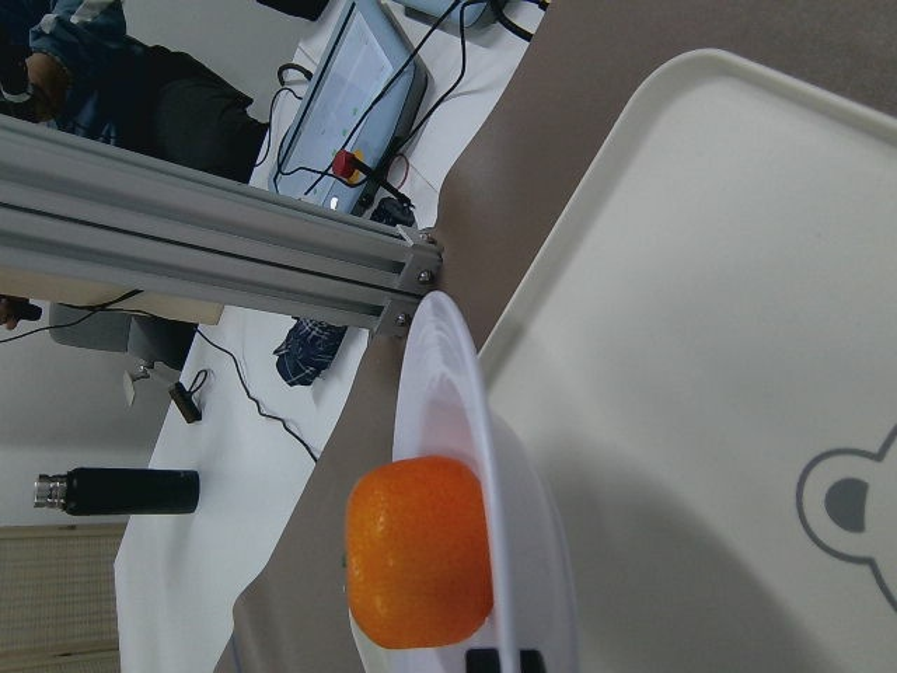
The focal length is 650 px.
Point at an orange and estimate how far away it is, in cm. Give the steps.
Position in the image: (418, 575)
Edge pixels: (407, 460), (424, 646)
Apparent size = √((424 - 407)² + (646 - 460)²) = 187 px
True size ≈ 5.4 cm
Depth = focal length · true size / apparent size = 650 · 5.4 / 187 = 18.8 cm
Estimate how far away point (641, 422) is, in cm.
27.8
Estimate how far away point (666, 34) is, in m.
0.296
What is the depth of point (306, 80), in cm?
93.6
